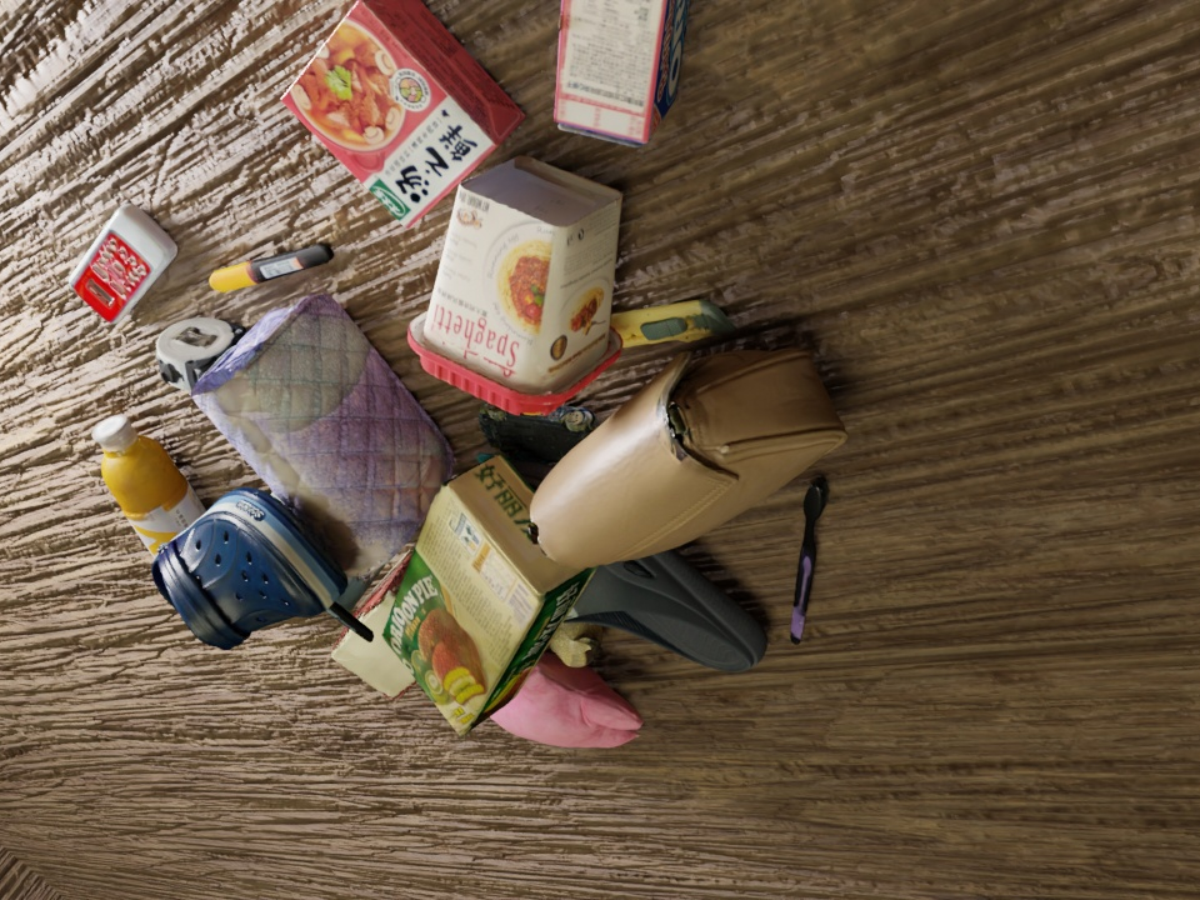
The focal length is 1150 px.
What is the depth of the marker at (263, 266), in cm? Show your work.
Edge pixels: (209, 284), (333, 251)
True size parallel to the image plane ≈ 9.8 cm
Size in pixels = √((333 − 209)² + (284 − 251)²) = 128 px
Distance from the camera = focal length × true size ÷ size in pixels = 1150 × 9.8 ÷ 128 = 88.0 cm
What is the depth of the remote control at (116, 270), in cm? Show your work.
Edge pixels: (155, 221), (86, 303)
True size parallel to the image plane ≈ 8.9 cm
Size in pixels = √((155 − 86)² + (303 − 221)²) = 107 px
Distance from the camera = focal length × true size ÷ size in pixels = 1150 × 8.9 ÷ 107 = 95.7 cm
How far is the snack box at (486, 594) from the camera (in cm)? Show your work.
Edge pixels: (429, 698), (588, 571)
True size parallel to the image plane ≈ 15.7 cm
Size in pixels = √((588 − 429)² + (698 − 571)²) = 203 px
Distance from the camera = focal length × true size ÷ size in pixels = 1150 × 15.7 ÷ 203 = 88.9 cm
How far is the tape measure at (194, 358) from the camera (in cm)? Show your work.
Edge pixels: (223, 320), (165, 382)
True size parallel to the image plane ≈ 7.0 cm
Size in pixels = √((223 − 165)² + (382 − 320)²) = 85 px
Distance from the camera = focal length × true size ÷ size in pixels = 1150 × 7.0 ÷ 85 = 94.7 cm
